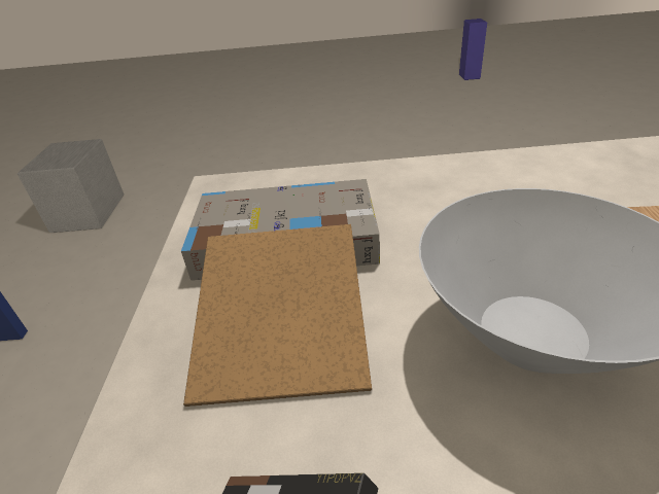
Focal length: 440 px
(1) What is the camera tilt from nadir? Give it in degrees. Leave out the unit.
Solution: 53
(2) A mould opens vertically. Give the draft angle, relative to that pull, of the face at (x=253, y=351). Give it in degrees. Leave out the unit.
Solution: 76
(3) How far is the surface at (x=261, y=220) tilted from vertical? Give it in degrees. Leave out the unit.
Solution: 90
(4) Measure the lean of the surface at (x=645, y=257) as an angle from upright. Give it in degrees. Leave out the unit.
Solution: 32
